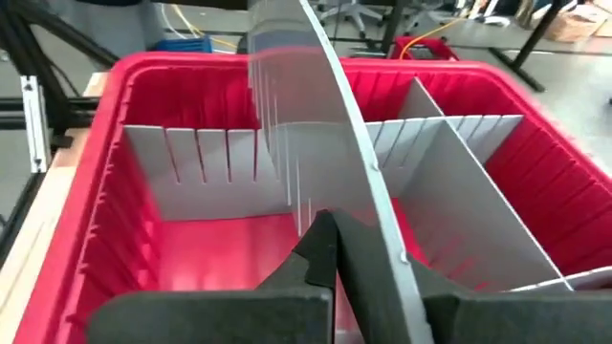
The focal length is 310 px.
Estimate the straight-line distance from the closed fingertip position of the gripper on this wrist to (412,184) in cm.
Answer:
32.2

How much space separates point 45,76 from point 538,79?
3.390 m

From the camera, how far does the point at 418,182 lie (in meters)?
0.396

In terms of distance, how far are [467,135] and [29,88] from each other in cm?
62.1

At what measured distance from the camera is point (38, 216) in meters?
0.433

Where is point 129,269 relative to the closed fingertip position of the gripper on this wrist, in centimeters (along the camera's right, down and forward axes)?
(-16.7, 6.5, 15.7)

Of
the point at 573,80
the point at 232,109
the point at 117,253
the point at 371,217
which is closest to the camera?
the point at 371,217

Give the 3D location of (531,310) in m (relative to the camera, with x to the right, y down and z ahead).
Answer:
(0.026, 0.016, 0.036)

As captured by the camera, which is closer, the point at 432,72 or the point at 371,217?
the point at 371,217

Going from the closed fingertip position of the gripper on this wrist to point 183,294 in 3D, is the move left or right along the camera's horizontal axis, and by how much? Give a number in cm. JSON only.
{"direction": "left", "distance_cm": 2.5}

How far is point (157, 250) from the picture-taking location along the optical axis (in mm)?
337

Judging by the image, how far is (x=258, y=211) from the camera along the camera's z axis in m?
0.388

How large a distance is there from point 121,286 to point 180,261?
93 millimetres

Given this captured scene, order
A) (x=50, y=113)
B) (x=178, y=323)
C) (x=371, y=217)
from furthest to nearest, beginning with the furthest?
(x=50, y=113)
(x=371, y=217)
(x=178, y=323)

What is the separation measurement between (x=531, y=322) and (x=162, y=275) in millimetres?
360

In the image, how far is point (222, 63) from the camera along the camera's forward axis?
32.6 centimetres

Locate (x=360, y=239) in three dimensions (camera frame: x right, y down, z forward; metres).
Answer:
(0.012, 0.016, 0.077)

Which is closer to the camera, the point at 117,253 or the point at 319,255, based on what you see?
the point at 319,255

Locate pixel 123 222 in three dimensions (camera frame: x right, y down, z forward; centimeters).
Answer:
(-16.1, 4.3, 26.7)

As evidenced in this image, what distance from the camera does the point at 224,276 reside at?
0.340 meters

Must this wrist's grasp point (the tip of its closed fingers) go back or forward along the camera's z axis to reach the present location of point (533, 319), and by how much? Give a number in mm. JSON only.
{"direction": "back", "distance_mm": 73}

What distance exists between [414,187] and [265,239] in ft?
0.658

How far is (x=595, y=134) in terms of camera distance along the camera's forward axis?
226.8cm

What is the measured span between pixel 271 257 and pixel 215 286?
0.068 meters

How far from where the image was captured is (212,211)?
0.374m

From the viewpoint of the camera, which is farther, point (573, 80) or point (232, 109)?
point (573, 80)

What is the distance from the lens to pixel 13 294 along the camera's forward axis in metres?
0.366
